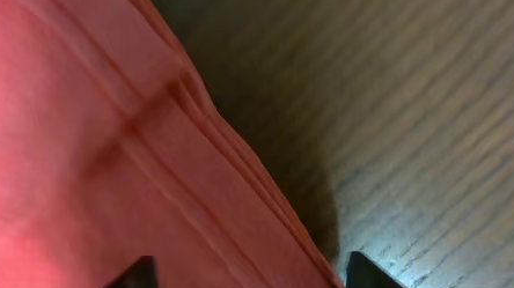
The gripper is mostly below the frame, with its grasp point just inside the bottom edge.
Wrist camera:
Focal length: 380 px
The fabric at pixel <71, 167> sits 10.2 cm from the camera.
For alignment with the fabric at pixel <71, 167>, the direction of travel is left.
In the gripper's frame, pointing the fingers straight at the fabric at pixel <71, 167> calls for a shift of 4.8 cm left and 2.4 cm up.
